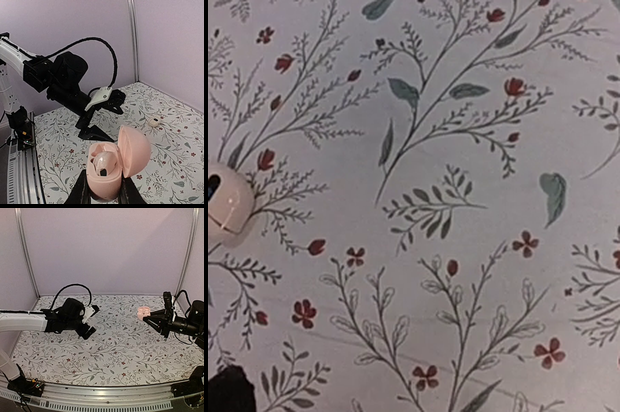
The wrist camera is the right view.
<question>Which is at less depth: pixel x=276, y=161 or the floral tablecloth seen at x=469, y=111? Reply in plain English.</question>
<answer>Between pixel x=276, y=161 and the floral tablecloth seen at x=469, y=111, the one closer to the camera is the floral tablecloth seen at x=469, y=111.</answer>
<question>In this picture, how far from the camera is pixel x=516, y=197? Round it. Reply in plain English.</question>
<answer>The distance from the camera to pixel x=516, y=197 is 23 cm.</answer>
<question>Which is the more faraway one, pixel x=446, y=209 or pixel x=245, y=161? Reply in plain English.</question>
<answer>Between pixel x=245, y=161 and pixel x=446, y=209, the one that lies farther from the camera is pixel x=245, y=161.</answer>
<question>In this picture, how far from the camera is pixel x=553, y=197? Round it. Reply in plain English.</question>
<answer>As far as I can tell, pixel x=553, y=197 is 23 cm from the camera.</answer>
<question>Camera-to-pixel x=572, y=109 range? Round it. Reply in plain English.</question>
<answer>Along the camera's viewing axis, pixel x=572, y=109 is 23 cm out.</answer>
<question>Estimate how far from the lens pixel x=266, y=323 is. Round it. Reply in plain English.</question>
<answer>Pixel x=266, y=323 has a depth from the camera of 27 cm.</answer>
